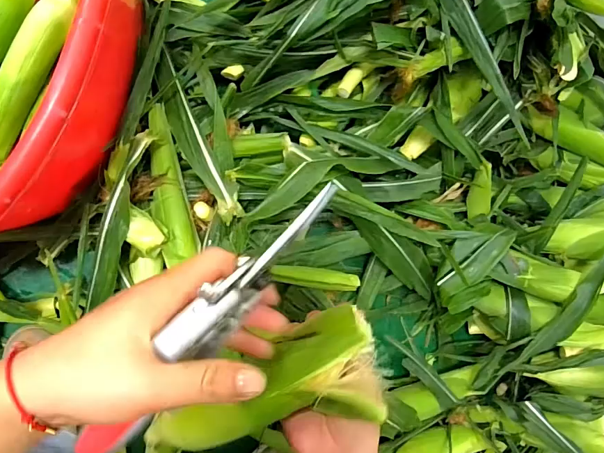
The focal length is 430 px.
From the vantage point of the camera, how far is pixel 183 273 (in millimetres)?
205

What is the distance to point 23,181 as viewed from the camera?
230 millimetres

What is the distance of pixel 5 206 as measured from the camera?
228mm

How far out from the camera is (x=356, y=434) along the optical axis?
0.897 ft

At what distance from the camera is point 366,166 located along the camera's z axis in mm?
485

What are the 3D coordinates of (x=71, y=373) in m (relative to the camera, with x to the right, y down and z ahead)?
(-0.099, 0.063, 0.159)

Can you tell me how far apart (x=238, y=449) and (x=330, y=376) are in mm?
366

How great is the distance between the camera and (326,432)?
27.7cm

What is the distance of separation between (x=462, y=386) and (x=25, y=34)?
70.2 cm

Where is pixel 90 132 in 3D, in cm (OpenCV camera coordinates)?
(-18.7, -9.1, 35.0)

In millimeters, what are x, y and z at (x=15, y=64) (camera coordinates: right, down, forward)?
(-267, -171, 330)

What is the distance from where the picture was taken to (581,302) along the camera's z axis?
50.5cm

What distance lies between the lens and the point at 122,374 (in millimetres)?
162

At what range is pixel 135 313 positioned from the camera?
0.18 meters
